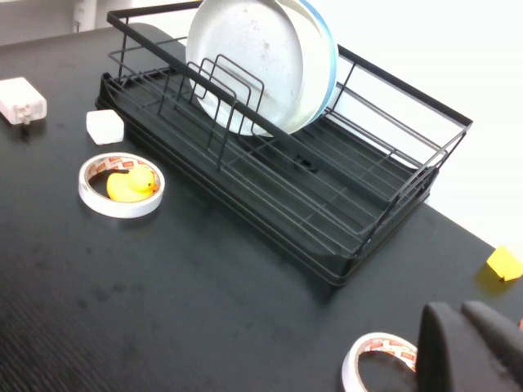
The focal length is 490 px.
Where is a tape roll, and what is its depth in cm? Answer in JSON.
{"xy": [115, 161], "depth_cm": 58.4}
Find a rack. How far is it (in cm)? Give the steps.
Position in the image: (329, 188)
Edges: (108, 20), (412, 209)
Span in pixels = sqrt((412 - 108)^2 + (209 - 20)^2) = 358 px
Physical span ≈ 46.1 cm
Depth = focal length * physical span / span in pixels = 490 * 46.1 / 358 = 63.1 cm
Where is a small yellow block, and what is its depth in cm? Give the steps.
Position in the image: (505, 260)
Edges: (505, 246), (505, 280)
Span in pixels = 280 - 246 = 34 px
Physical span ≈ 4.6 cm
Depth = focal length * physical span / span in pixels = 490 * 4.6 / 34 = 66.3 cm
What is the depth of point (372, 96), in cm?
78.2
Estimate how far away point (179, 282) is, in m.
0.493
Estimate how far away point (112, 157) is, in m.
0.580
